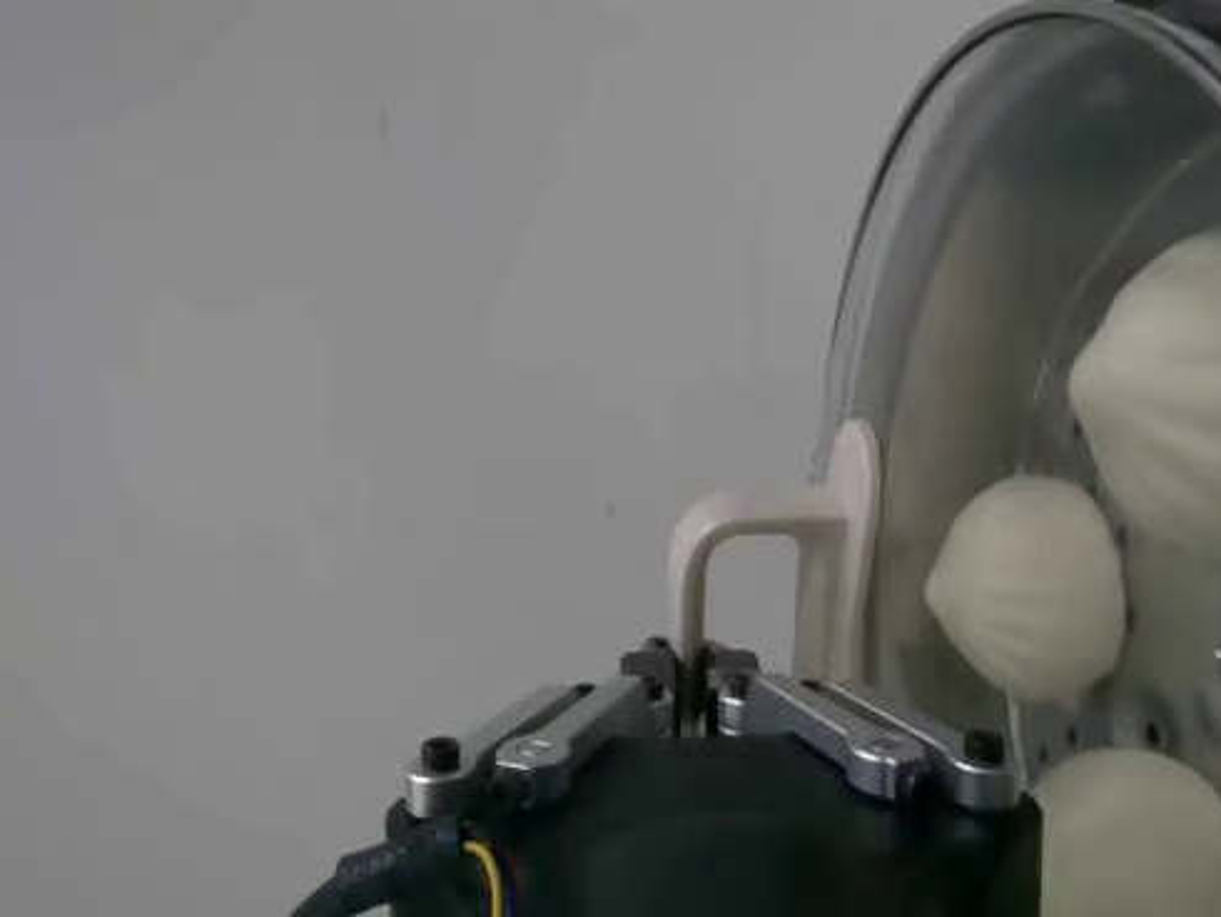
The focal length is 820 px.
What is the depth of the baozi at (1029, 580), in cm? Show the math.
Physical size ≈ 6.9 cm
Edge pixels: (967, 504), (1106, 673)
Apparent size = √((1106 - 967)² + (673 - 504)²) = 219 px
Distance = focal length · physical size / apparent size = 820 · 6.9 / 219 = 25.8 cm
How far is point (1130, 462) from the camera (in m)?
0.188
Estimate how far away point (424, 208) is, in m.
0.477
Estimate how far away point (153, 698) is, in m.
0.545
